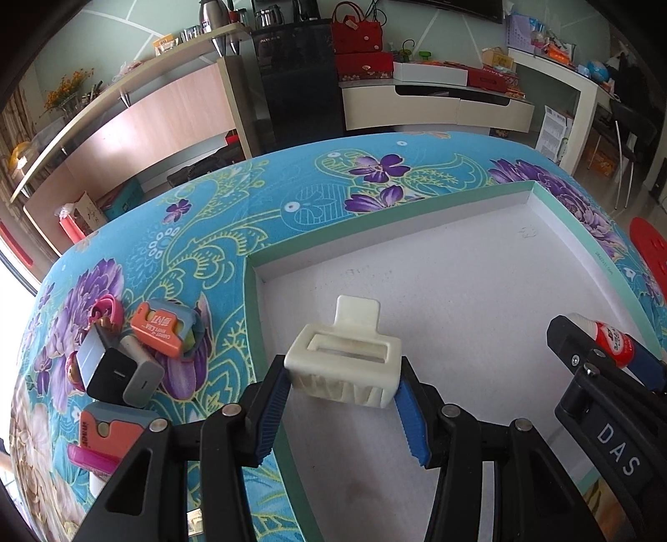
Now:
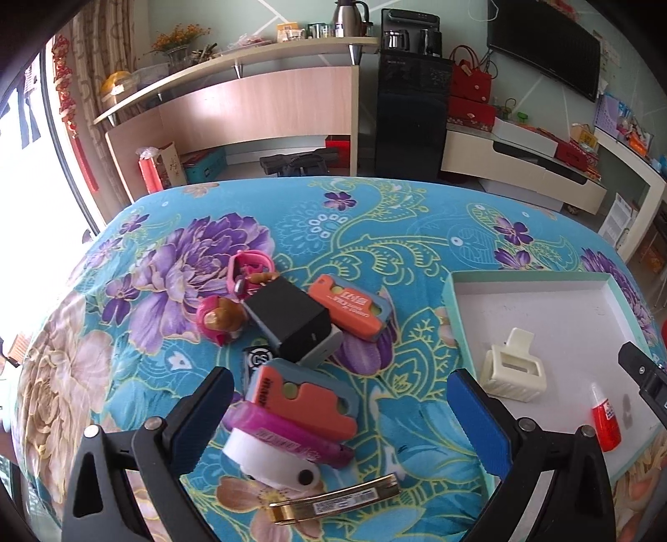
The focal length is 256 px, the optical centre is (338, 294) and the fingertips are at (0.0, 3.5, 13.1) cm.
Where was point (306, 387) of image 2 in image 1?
[114, 425]
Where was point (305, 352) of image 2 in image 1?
[123, 389]
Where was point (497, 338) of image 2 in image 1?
[330, 318]
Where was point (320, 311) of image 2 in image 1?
[104, 352]
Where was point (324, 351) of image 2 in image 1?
[144, 383]
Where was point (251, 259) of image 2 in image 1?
[103, 305]
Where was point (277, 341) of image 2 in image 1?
[86, 387]
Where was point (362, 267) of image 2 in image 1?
[185, 277]
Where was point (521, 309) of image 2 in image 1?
[381, 266]
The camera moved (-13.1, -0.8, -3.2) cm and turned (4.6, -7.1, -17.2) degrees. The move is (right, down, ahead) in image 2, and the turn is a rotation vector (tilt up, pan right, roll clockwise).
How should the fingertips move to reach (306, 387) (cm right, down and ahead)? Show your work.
Same point in image 1: (114, 425)
Lens distortion: too large to triangulate
Depth ≈ 14.4 cm
Right of the camera ≈ -1.9 cm
Down from the camera ≈ 5.5 cm
From the fingertips = (right, down, depth) - fingertips = (-1.9, 5.5, 14.4) - (0.0, 3.5, 13.1) = (-1.9, 2.0, 1.3) cm
Would closing now pinch that exact spot? no
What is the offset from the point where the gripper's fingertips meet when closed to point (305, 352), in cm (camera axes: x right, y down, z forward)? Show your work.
Same point in image 1: (123, 389)
Lens distortion: too large to triangulate
Depth ≈ 17.1 cm
Right of the camera = (x - centre x) × depth / focal length = (305 - 338) × 17.1 / 256 = -2.2 cm
Down from the camera = (y - centre y) × depth / focal length = (352 - 294) × 17.1 / 256 = 3.9 cm
From the fingertips = (right, down, depth) - fingertips = (-2.2, 3.9, 17.1) - (0.0, 3.5, 13.1) = (-2.2, 0.4, 4.0) cm
Would closing now pinch that exact spot? no
